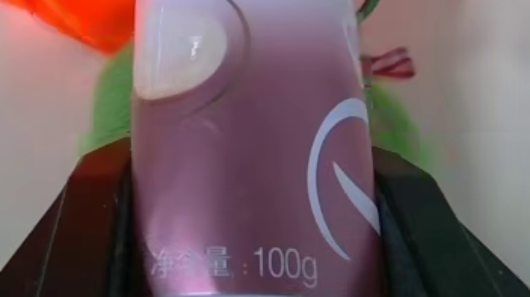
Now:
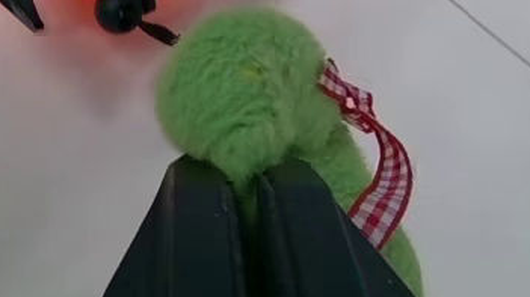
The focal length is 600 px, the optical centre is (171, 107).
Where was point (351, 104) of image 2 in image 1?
on the gripper
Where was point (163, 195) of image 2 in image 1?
on the gripper
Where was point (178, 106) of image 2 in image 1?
moved
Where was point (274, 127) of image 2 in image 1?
moved
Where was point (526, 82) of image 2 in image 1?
out of view
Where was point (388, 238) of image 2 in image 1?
on the gripper
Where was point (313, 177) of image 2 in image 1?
on the gripper
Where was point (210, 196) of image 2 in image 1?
on the gripper
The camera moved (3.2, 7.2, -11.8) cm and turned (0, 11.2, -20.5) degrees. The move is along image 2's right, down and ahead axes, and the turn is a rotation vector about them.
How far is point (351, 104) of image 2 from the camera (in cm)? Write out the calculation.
Same point in image 1: it moves with the camera, so can't triangulate
Estimated depth ≈ 10.1 cm
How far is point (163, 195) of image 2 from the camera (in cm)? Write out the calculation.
Same point in image 1: it moves with the camera, so can't triangulate
Estimated depth ≈ 8.3 cm
